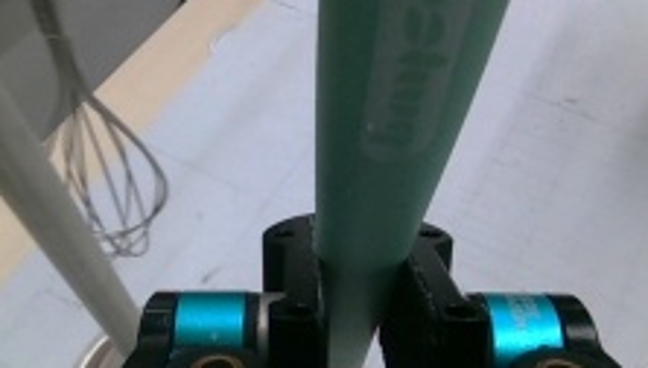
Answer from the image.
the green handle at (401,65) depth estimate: 6.5 cm.
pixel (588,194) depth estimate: 48.6 cm.
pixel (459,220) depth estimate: 47.1 cm.
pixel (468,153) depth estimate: 50.9 cm.
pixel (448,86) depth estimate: 6.7 cm.
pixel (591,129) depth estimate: 52.4 cm.
